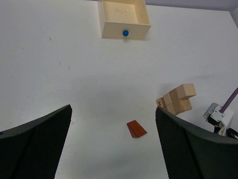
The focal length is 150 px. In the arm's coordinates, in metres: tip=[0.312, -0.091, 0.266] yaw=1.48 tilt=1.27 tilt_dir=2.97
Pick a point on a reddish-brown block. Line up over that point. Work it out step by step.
Reddish-brown block: at (136, 129)
Going straight down, the gripper lands at: (92, 131)
Offset right in the image ≈ 0.116 m
Offset up in the image ≈ 0.010 m
Image right, in the arm's axes = (cos(yaw), sin(yaw)) = (cos(1.48), sin(1.48)) = (0.091, 0.996)
Image up, in the arm's axes = (-sin(yaw), cos(yaw)) = (-0.996, 0.091)
Move = offset right × image right + offset up × image up = 0.116 × (0.091, 0.996) + 0.010 × (-0.996, 0.091) = (0.001, 0.116) m
Target = tip + move = (0.312, -0.091) + (0.001, 0.116) = (0.313, 0.025) m
Distance to move = √(0.001² + 0.116²) = 0.116 m
Lined up to begin with (within 0.02 m)? 0.116 ≥ 0.02, so no
